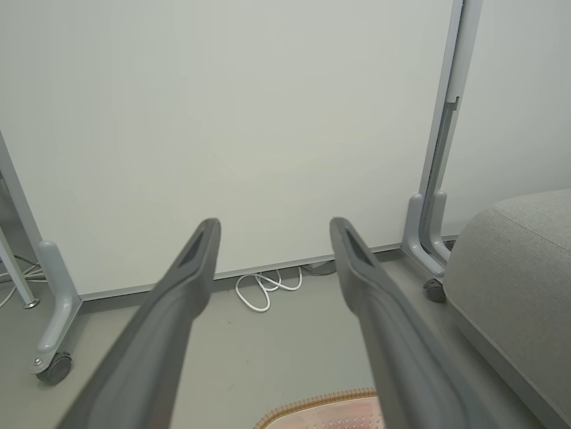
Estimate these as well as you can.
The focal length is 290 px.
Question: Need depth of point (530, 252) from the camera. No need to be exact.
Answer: Approximately 46 cm

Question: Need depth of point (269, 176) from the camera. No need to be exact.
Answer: Approximately 70 cm

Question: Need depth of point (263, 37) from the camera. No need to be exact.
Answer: Approximately 57 cm

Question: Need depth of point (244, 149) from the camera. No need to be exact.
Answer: Approximately 66 cm

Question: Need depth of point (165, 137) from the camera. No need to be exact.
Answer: Approximately 61 cm

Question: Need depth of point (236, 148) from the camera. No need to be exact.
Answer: Approximately 65 cm

